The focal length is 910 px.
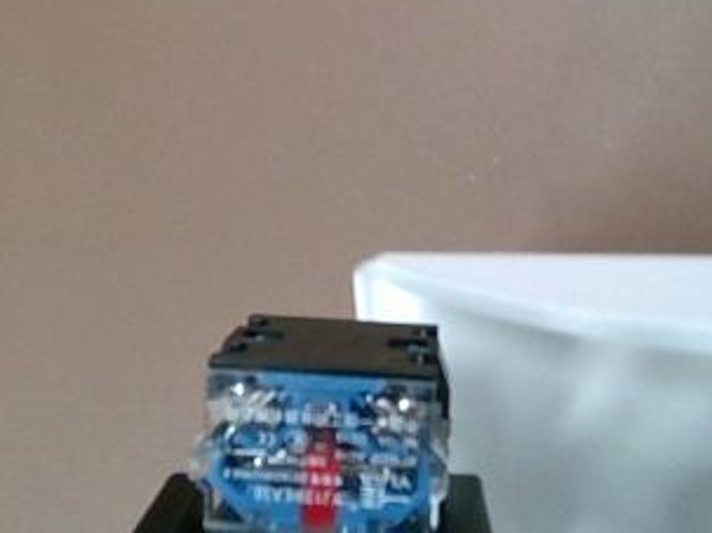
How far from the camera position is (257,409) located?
5.24 inches

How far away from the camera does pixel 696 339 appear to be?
0.753 ft

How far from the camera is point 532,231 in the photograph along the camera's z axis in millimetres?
356

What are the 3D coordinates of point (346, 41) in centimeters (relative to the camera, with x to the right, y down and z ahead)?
(-0.4, -9.1, 36.2)

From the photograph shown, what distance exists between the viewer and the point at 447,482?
15.3 centimetres

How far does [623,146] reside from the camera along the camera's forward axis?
335 mm

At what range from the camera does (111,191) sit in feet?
1.373

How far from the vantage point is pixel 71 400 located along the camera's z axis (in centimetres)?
45.8

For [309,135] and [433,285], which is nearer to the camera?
[433,285]

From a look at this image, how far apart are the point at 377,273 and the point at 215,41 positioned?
0.179 m

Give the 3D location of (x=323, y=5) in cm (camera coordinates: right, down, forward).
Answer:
(-1.3, -10.5, 36.1)

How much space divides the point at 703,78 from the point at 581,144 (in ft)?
0.163

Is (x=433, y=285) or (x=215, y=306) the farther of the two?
(x=215, y=306)

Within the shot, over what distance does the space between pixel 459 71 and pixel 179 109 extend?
0.414 ft

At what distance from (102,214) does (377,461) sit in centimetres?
32.0

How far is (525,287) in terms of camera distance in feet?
0.845

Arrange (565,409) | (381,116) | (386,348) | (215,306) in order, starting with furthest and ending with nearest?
(215,306) → (381,116) → (565,409) → (386,348)
